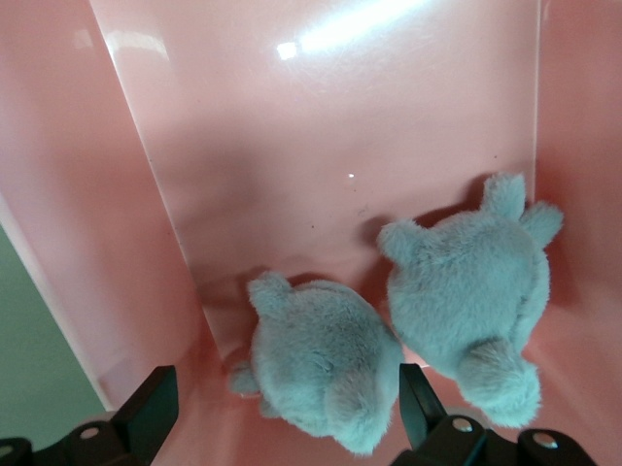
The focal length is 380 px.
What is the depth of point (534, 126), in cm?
21.0
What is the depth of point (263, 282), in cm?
21.3
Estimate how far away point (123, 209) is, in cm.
17.8
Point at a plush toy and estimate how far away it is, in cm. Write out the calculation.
Location: (469, 276)
Edge pixels: (388, 285), (544, 305)
Apparent span = √((544 − 388)² + (305 − 285)²) = 157 px
Physical span ≈ 7.6 cm
Distance from the camera = focal length × physical span / apparent span = 380 × 7.6 / 157 = 18.4 cm
